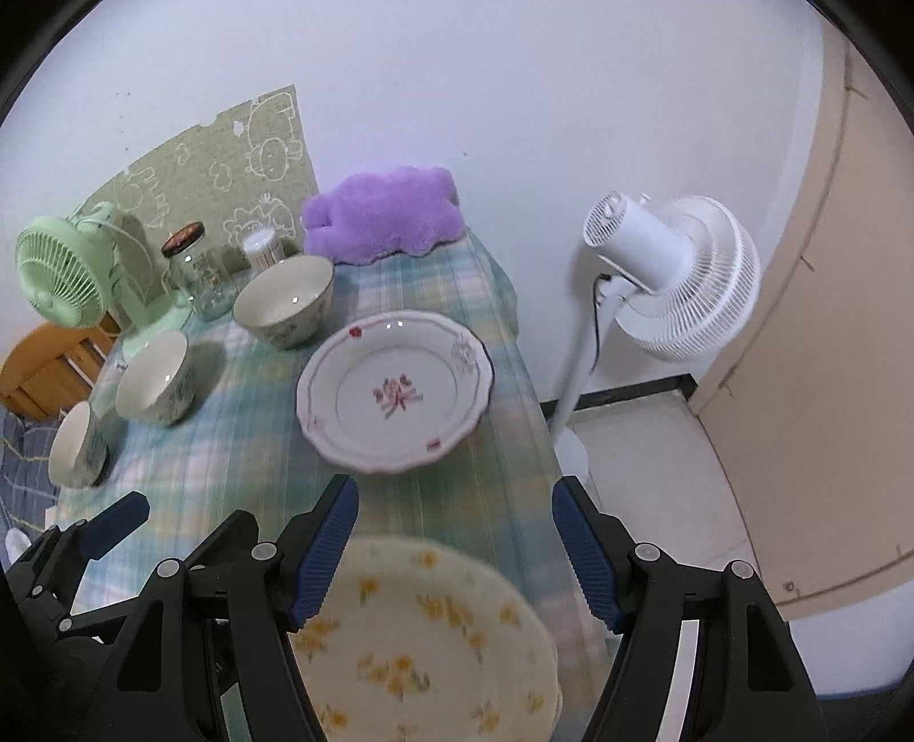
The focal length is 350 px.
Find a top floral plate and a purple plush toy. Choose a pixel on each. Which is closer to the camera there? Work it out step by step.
Top floral plate: pixel (395, 387), depth ≈ 32.6 cm
Purple plush toy: pixel (369, 217), depth ≈ 41.4 cm
Compare the depths: 32.6 < 41.4
Answer: top floral plate
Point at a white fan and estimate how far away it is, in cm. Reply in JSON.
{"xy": [680, 289], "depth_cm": 41.7}
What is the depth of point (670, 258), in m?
0.401
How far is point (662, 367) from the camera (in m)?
1.013
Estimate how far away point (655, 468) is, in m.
0.978
